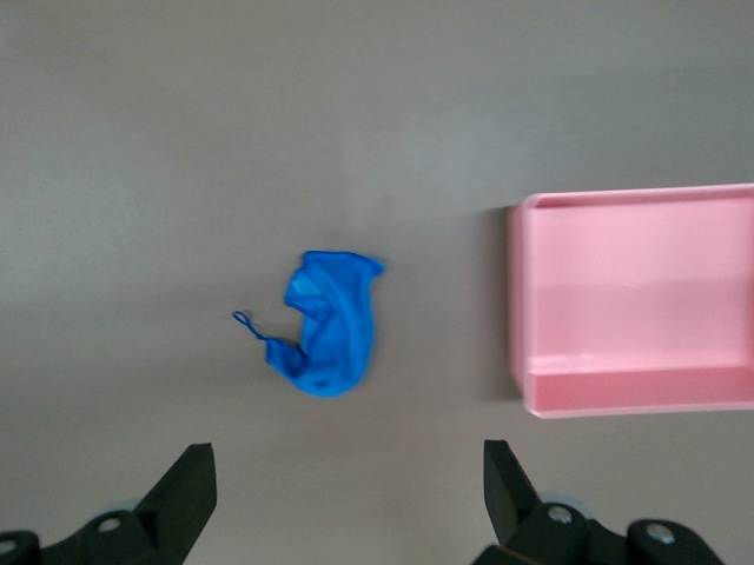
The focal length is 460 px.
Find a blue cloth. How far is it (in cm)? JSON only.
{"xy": [328, 288], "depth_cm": 55.6}
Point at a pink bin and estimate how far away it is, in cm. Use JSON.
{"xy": [632, 281], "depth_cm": 56.3}
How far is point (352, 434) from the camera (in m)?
0.611
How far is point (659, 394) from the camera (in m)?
0.521
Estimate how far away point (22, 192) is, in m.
0.567
